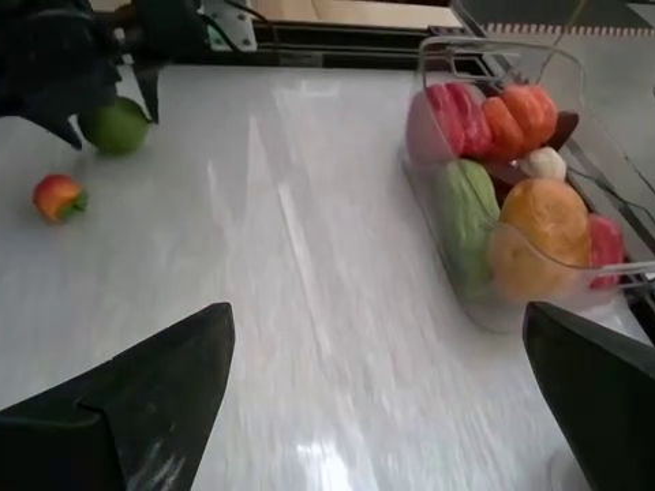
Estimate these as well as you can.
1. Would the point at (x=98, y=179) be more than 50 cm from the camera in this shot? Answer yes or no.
No
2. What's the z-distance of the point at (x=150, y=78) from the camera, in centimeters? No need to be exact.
Maybe 35 cm.
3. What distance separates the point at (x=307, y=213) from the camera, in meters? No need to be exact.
Roughly 0.40 m.
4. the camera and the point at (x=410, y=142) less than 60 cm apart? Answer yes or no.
Yes
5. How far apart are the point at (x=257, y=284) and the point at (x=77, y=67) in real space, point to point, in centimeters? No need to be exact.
It's about 18 cm.
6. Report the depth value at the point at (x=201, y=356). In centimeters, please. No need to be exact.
Close to 9 cm.
